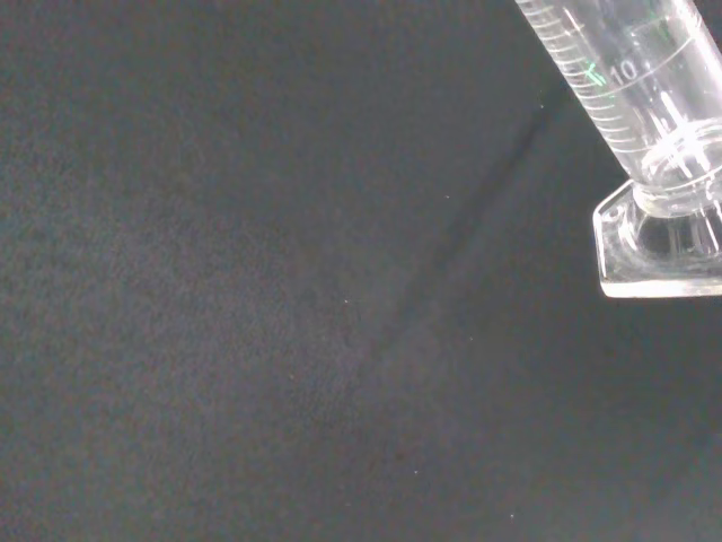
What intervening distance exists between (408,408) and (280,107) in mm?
160

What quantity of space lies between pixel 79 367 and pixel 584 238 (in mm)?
243

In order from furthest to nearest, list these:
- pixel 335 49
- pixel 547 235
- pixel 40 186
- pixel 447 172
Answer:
pixel 547 235, pixel 447 172, pixel 335 49, pixel 40 186

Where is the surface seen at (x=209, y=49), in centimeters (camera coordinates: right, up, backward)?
(-5.9, 8.5, -26.4)

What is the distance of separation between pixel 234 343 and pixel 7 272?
0.09 metres

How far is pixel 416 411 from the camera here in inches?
13.64

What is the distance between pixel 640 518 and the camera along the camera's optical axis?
425 mm

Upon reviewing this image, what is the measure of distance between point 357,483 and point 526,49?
222 millimetres

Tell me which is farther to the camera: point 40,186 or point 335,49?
point 335,49

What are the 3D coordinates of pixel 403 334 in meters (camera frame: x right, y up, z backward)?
(0.019, -0.030, -0.331)

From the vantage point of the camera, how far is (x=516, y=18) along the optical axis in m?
0.30

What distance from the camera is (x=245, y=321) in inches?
11.89

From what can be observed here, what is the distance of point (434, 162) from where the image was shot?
1.013 feet

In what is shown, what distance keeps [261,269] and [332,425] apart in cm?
8.8

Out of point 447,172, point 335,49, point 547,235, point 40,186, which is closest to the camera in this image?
point 40,186

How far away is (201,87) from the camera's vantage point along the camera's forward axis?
0.27 m

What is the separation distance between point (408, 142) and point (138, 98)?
4.43 inches

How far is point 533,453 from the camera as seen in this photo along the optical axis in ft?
1.25

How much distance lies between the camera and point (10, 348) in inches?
10.75

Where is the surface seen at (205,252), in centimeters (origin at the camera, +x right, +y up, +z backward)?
(-6.6, 0.8, -28.7)

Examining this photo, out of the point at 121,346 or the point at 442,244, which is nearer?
the point at 121,346

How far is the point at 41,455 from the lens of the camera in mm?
290

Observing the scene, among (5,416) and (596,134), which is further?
(596,134)
